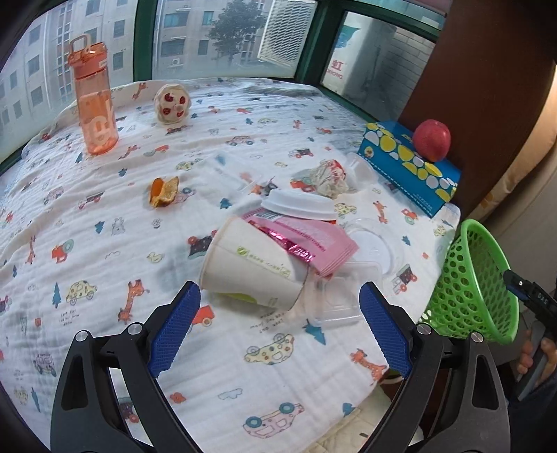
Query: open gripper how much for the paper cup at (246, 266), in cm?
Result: About 8.3 cm.
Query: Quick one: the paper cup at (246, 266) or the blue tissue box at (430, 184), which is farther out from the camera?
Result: The blue tissue box.
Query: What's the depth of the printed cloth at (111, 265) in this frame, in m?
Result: About 0.184 m.
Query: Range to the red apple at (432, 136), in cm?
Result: About 29.8 cm.
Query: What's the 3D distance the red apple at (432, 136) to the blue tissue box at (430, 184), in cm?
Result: About 9.3 cm.
